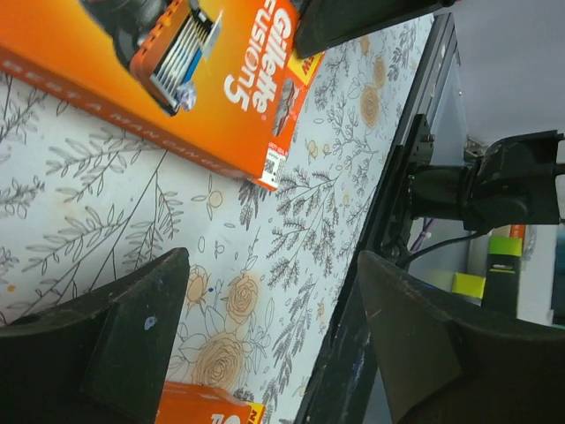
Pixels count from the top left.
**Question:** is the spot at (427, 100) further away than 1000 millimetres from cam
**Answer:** No.

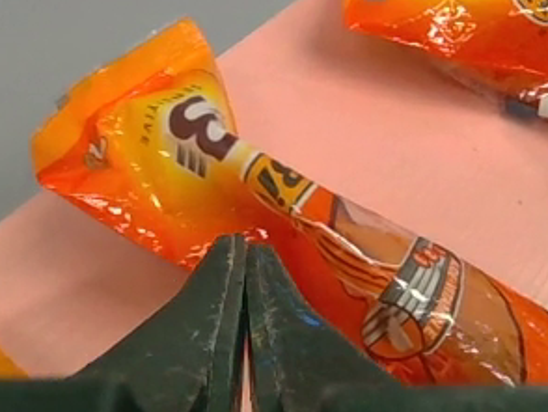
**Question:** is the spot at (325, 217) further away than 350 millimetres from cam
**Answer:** No.

